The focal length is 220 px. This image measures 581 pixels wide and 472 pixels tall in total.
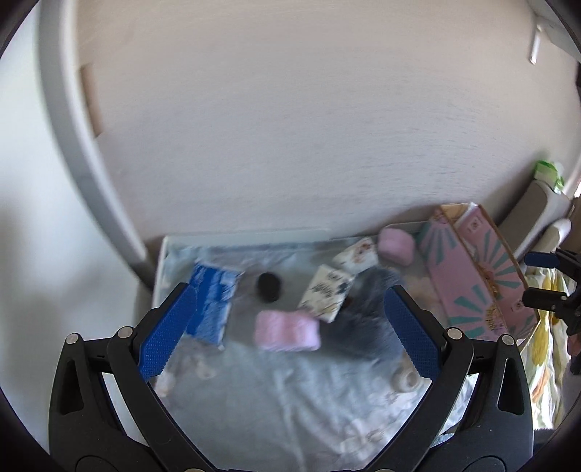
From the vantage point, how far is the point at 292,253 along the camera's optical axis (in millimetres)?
396

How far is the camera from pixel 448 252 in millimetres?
348

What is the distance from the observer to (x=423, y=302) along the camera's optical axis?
0.35 m

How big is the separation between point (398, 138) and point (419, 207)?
0.618 feet

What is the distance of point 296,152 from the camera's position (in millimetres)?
280

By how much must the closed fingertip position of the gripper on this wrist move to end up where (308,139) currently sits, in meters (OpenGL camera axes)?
(0.022, 0.142, -0.136)

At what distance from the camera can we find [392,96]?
0.23 metres

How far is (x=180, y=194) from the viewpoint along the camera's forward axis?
0.30 meters

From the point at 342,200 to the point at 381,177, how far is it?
0.08 metres

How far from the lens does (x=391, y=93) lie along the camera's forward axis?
8.80 inches

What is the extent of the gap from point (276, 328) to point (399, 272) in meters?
0.27

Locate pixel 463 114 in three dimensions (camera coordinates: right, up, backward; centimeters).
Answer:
(28.4, 18.2, -25.2)

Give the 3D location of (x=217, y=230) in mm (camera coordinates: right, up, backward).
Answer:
(-125, -8, -368)

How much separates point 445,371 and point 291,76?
25.8 centimetres

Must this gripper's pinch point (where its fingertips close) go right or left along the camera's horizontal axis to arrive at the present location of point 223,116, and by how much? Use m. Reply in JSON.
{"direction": "left", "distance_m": 0.074}

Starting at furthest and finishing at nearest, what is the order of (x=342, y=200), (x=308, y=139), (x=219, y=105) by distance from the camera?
(x=342, y=200), (x=308, y=139), (x=219, y=105)

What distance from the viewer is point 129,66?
14.3 cm

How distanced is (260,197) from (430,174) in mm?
308

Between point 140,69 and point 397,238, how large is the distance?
0.47 metres

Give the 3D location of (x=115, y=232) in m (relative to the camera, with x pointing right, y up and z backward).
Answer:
(-0.259, -0.010, -0.257)

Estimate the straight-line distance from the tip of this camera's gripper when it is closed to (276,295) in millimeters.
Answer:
209

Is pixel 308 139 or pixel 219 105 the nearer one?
pixel 219 105

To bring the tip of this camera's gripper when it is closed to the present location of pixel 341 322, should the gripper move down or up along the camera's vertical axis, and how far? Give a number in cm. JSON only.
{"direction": "down", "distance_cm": 10.1}

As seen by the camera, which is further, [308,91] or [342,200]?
[342,200]

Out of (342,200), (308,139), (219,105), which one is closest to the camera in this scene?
(219,105)

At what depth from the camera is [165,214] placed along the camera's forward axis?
0.32 m

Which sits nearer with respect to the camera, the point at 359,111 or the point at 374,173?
the point at 359,111
